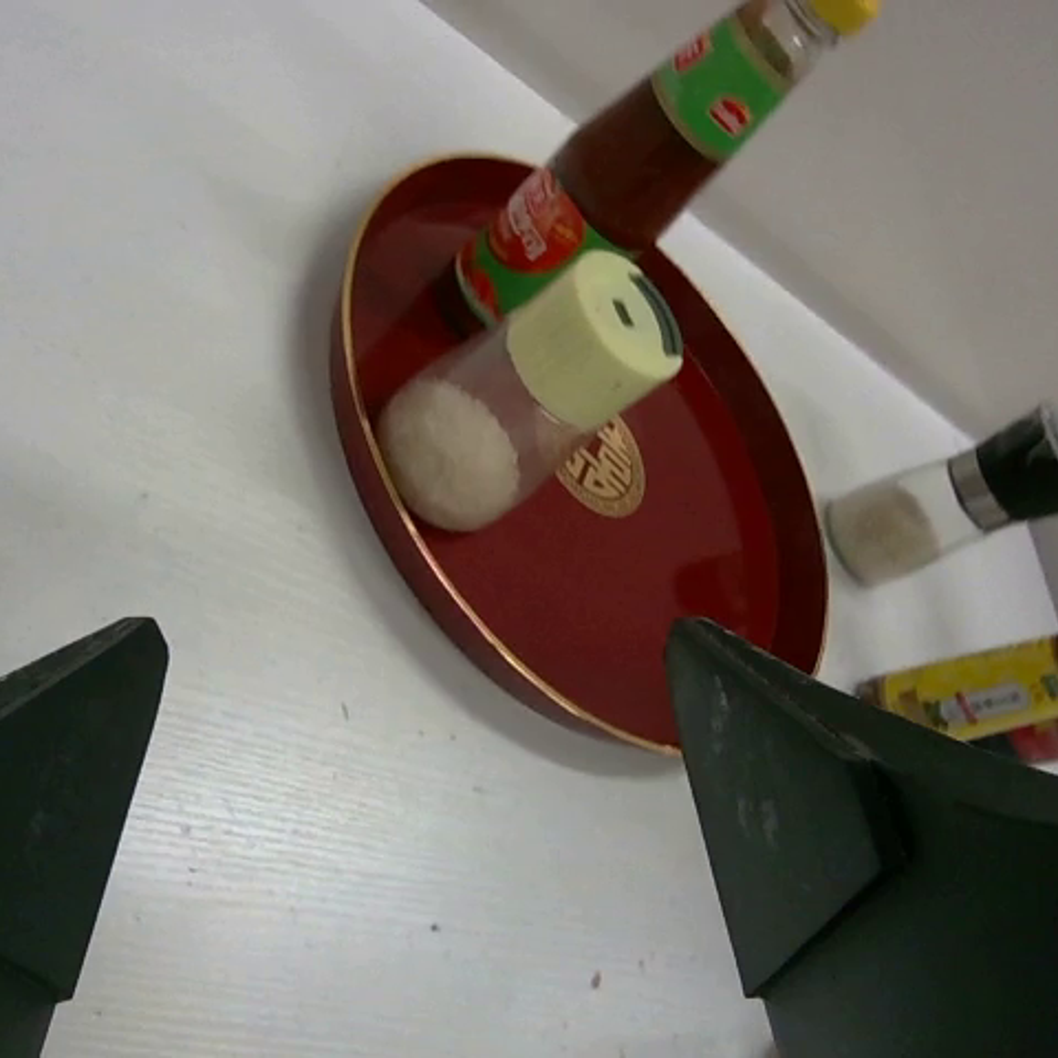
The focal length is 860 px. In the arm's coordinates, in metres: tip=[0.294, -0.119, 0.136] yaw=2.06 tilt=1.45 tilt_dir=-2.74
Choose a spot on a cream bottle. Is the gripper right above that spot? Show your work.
Cream bottle: at (532, 389)
Where the gripper would land: (146, 788)
Error right in the image ≈ 0.072 m
Error up in the image ≈ 0.120 m
Image right, in the arm's axes = (cos(yaw), sin(yaw)) = (cos(2.06), sin(2.06)) = (-0.470, 0.883)
Image up, in the arm's axes = (-sin(yaw), cos(yaw)) = (-0.883, -0.470)
Move = error right × image right + error up × image up = 0.072 × (-0.470, 0.883) + 0.120 × (-0.883, -0.470) = (-0.140, 0.007) m
New position = tip + move = (0.294, -0.119) + (-0.140, 0.007) = (0.154, -0.112) m
Length of the move = √((-0.140)² + 0.007²) = 0.140 m
Lined up (within 0.02 m)? 0.140 ≥ 0.02, so no
